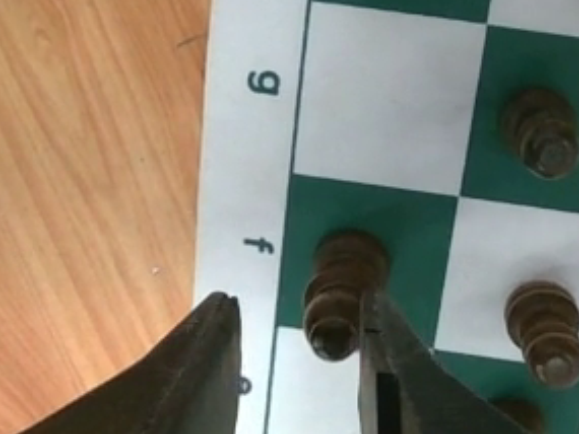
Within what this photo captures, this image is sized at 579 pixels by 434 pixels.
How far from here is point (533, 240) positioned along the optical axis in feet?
0.62

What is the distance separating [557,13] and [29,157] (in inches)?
4.70

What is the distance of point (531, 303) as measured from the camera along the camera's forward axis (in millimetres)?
187

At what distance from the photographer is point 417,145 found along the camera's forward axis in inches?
7.31

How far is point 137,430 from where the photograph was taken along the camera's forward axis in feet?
0.29

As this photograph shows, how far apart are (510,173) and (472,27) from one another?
3.2cm

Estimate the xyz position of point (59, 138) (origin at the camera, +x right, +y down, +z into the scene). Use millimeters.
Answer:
(-51, -18, 199)

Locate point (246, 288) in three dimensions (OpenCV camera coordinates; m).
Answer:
(-0.009, 0.016, 0.203)

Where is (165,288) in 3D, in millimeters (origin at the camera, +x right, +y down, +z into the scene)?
(-29, 17, 207)

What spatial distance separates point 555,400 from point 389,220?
5.8cm

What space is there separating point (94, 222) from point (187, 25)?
5.1 cm

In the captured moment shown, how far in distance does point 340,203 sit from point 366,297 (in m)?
0.04

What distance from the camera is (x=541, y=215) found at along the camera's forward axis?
0.612ft

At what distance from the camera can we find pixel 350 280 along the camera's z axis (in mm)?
177

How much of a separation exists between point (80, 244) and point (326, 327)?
0.233 ft

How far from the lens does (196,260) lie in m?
0.20

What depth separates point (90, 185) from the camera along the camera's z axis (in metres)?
0.20

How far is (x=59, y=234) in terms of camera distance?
206 mm
